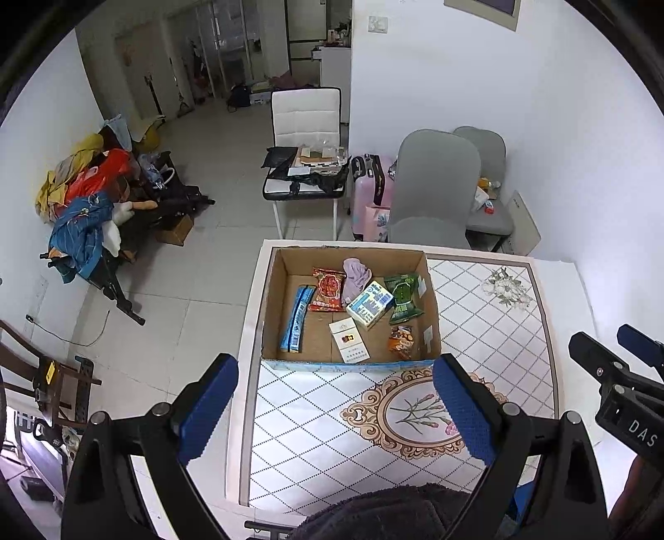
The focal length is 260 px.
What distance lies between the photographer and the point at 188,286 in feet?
4.804

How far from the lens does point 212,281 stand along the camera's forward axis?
1485 mm

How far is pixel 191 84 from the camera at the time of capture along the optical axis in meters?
2.980

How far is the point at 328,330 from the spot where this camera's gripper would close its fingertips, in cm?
44.7

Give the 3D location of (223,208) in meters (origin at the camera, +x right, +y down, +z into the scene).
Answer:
(-0.862, -0.584, 1.807)

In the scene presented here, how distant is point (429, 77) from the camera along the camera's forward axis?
2.933 ft

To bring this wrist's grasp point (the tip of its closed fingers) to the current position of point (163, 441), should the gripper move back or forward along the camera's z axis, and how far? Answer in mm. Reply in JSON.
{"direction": "back", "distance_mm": 79}

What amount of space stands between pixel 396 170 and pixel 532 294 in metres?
0.699

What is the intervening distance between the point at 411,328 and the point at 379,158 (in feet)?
3.671

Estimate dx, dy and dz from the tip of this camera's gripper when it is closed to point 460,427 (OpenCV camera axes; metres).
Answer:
(0.049, 0.020, -0.054)

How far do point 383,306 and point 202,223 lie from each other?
5.596ft

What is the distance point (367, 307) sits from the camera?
0.552 meters

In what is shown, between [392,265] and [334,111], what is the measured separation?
3.718 ft

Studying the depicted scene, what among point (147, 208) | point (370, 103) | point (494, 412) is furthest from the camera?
point (147, 208)

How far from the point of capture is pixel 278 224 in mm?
1495

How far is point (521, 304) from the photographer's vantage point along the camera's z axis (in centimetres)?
60.4

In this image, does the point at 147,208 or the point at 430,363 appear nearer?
the point at 430,363

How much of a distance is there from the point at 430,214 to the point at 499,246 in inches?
24.07

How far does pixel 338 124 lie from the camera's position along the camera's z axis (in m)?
1.280

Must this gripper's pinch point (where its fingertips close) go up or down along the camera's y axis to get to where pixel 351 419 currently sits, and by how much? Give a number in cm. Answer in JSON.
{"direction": "down", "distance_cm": 25.1}

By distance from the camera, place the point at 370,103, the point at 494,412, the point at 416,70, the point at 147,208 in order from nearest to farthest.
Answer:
1. the point at 494,412
2. the point at 416,70
3. the point at 370,103
4. the point at 147,208

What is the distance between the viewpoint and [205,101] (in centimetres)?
334.6

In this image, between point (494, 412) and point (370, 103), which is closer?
point (494, 412)

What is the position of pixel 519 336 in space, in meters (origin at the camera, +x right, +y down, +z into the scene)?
(0.515, 0.148, 0.556)

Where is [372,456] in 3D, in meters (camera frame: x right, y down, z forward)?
(0.081, 0.362, 0.437)

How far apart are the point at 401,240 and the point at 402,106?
29.47 inches

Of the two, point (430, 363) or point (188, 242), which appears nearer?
point (430, 363)
